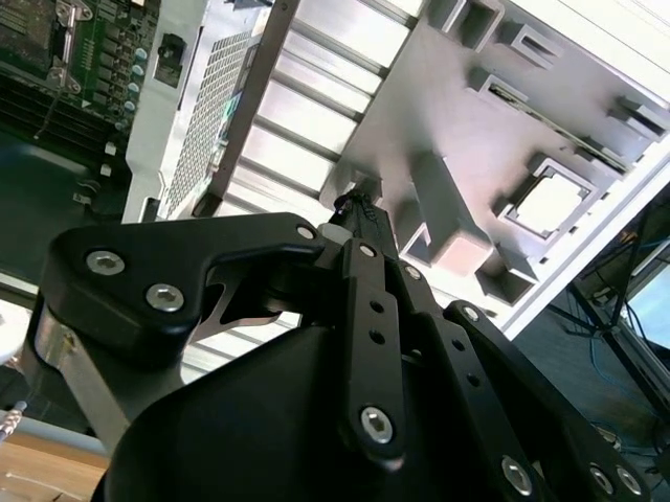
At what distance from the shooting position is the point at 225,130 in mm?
315

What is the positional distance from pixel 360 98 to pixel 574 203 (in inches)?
7.94

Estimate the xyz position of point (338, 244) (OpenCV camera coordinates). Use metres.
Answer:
(0.002, -0.001, 0.136)

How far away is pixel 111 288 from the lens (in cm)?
7.2

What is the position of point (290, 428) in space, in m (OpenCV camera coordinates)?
(-0.007, 0.029, 0.066)

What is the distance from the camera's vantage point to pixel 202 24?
159mm

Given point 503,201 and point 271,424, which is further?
point 503,201

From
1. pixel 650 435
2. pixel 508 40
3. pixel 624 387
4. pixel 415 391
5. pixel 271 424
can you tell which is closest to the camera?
pixel 271 424

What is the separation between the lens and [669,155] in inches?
13.77

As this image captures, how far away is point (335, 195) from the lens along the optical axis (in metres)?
0.37

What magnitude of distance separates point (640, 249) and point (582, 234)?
3.249ft

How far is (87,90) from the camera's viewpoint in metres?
0.32

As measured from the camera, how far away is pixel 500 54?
0.31 meters

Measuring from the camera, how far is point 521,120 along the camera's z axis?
0.33 m

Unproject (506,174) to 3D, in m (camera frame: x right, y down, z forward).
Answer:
(0.149, -0.064, 0.356)

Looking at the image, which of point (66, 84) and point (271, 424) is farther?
point (66, 84)

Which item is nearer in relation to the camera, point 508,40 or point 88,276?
point 88,276

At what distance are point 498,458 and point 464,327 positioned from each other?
0.05 meters

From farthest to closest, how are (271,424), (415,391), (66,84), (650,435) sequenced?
(650,435)
(66,84)
(415,391)
(271,424)

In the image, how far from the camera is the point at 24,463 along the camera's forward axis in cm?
84.6

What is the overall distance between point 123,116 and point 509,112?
12.11 inches

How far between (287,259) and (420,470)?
0.200ft

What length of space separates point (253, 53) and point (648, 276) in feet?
4.71
